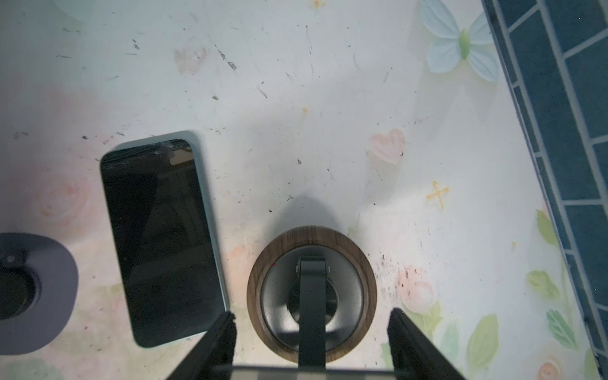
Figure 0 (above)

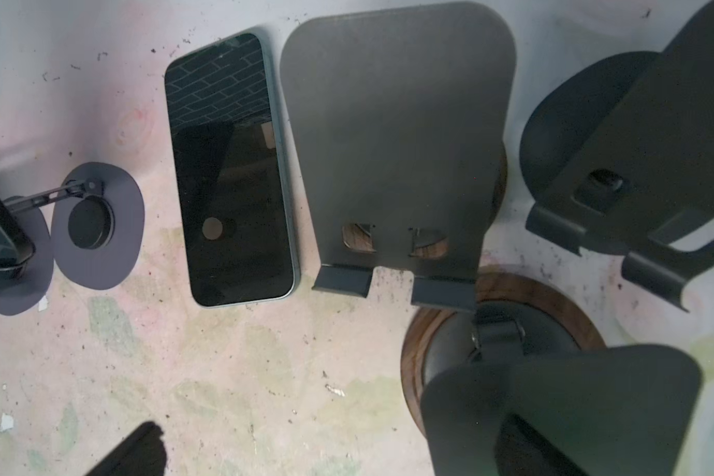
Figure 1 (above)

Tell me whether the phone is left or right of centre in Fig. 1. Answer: Left.
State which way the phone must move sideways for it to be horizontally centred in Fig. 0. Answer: Right.
